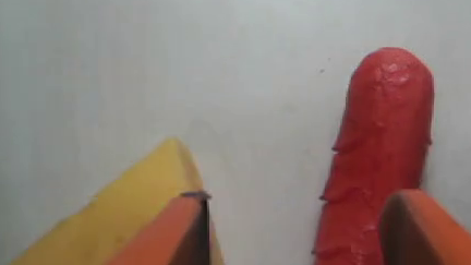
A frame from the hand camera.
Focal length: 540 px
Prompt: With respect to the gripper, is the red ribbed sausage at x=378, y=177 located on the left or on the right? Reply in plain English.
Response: From the hand's current position, the red ribbed sausage at x=378, y=177 is to the right.

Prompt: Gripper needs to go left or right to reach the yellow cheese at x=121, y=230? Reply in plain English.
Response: To reach the yellow cheese at x=121, y=230, the hand has to go left.

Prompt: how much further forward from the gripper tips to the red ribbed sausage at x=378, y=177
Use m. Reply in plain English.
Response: Projected onto the approach axis, the distance from the fingertips to the red ribbed sausage at x=378, y=177 comes to 0.035 m.

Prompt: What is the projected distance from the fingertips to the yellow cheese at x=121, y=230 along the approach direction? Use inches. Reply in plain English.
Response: Along the tool axis, the yellow cheese at x=121, y=230 sits beyond the tool tip by 0.9 in.

